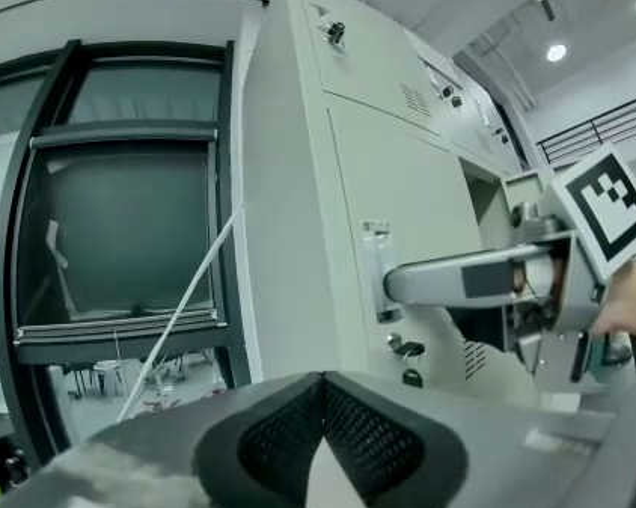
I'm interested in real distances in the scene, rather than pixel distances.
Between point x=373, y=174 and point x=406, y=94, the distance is 233 mm.
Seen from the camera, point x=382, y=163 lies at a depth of 266 mm.
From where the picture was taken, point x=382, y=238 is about 238 mm away.
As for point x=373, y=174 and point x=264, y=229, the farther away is point x=264, y=229.
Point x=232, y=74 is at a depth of 927 mm.
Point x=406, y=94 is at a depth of 345 mm.
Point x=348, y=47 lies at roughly 306 mm from the camera.
